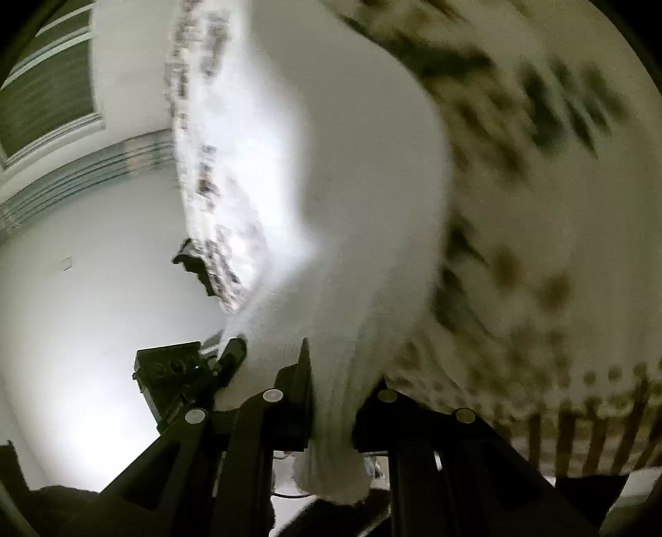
1. What distance separates the surface at (234, 424) from the camera?
The estimated depth of the surface at (234, 424) from the camera is 6.4 centimeters.
2. Give me the direct distance from the surface at (293, 396) to the surface at (234, 424).
Between the surface at (293, 396) and the surface at (234, 424), the distance is 2.5 centimeters.
3. Depth estimate for the surface at (130, 417), please.
By my estimate, the surface at (130, 417) is 109.4 centimeters from the camera.
4. Between the surface at (179, 430) and the surface at (529, 260), what's the distance?
The distance separating the surface at (179, 430) and the surface at (529, 260) is roughly 18.7 centimeters.
5. Need the farther of the surface at (293, 396) and the surface at (529, 260) from the camera.
Of the pair the surface at (293, 396) and the surface at (529, 260), the one farther out is the surface at (529, 260).
6. is the camera less than 2 centimeters away from the surface at (179, 430)
Reply YES or NO.
NO.
7. Tell me the distance between the camera and the surface at (201, 417).
By my estimate, the surface at (201, 417) is 6.5 centimeters from the camera.
